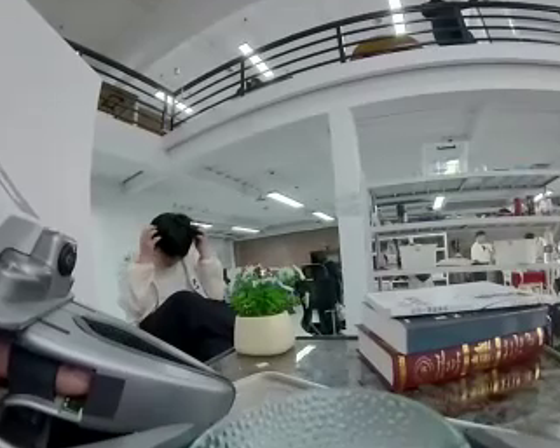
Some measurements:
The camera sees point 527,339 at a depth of 0.25m.
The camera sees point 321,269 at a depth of 2.91m.
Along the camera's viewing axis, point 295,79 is 2.75m out.
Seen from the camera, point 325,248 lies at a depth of 6.13m.
